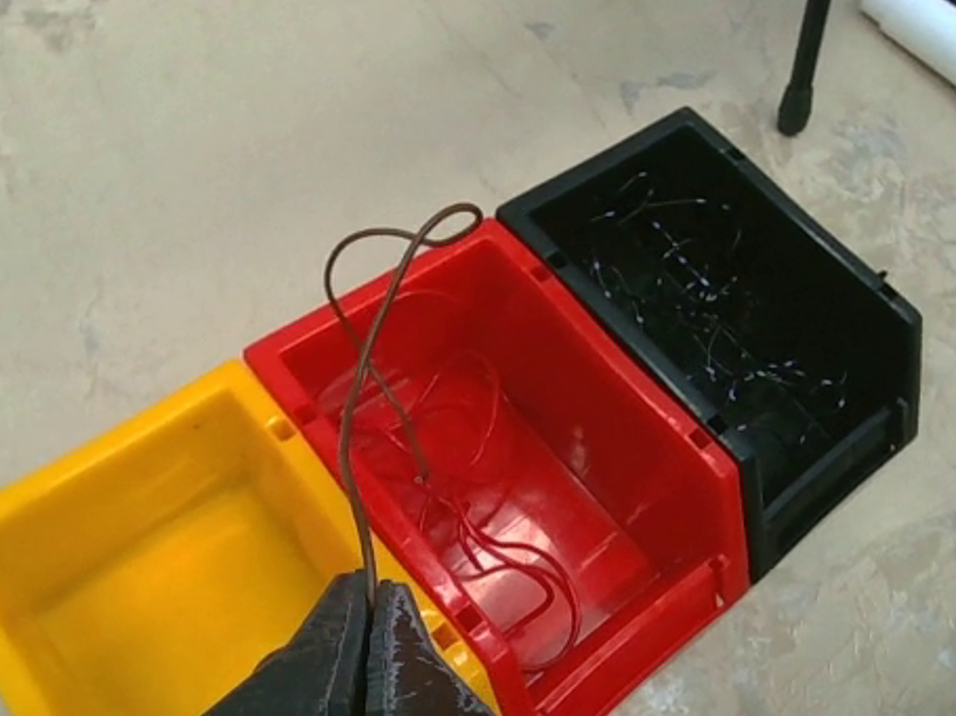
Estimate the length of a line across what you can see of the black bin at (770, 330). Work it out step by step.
Real size ≈ 18.1 cm
Edges: (621, 142), (860, 480)
Size in pixels = √((860 − 621)² + (480 − 142)²) = 414 px
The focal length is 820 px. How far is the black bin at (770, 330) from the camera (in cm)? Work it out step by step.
Distance = focal length × real size ÷ size in pixels = 820 × 18.1 ÷ 414 = 35.9 cm
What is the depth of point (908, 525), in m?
0.386
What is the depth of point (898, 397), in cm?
35.5
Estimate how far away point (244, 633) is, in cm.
32.5
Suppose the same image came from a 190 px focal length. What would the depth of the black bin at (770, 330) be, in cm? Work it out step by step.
Distance = focal length × real size ÷ size in pixels = 190 × 18.1 ÷ 414 = 8.3 cm
